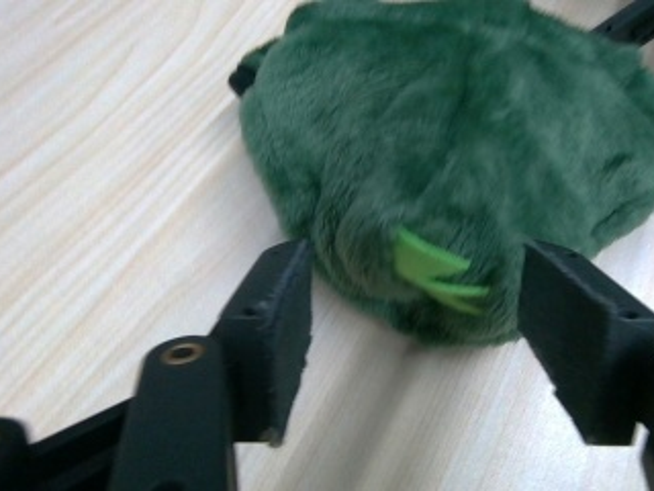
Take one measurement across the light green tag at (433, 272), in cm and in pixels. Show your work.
Physical size: about 2.5 cm
Opposite edges: (393, 252), (482, 296)
Size in pixels = sqrt((482 - 393)^2 + (296 - 252)^2) = 99 px
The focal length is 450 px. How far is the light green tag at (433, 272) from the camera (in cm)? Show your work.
Depth = focal length * physical size / size in pixels = 450 * 2.5 / 99 = 11.4 cm
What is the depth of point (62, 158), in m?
0.199
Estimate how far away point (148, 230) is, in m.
0.184
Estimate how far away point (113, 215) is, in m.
0.186
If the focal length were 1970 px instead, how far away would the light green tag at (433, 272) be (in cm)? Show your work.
Depth = focal length * physical size / size in pixels = 1970 * 2.5 / 99 = 49.7 cm
